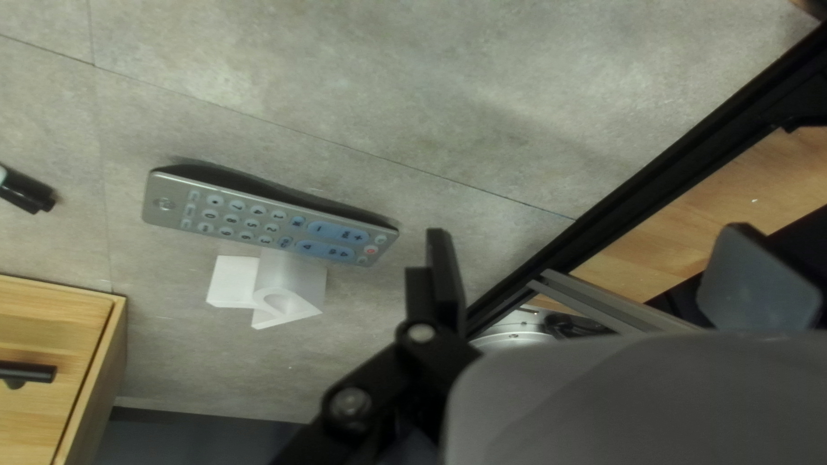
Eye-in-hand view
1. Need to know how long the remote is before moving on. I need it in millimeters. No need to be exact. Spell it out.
One hundred forty-nine millimetres
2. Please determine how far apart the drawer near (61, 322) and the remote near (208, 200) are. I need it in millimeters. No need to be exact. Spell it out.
Two hundred eleven millimetres
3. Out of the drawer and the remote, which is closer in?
The remote
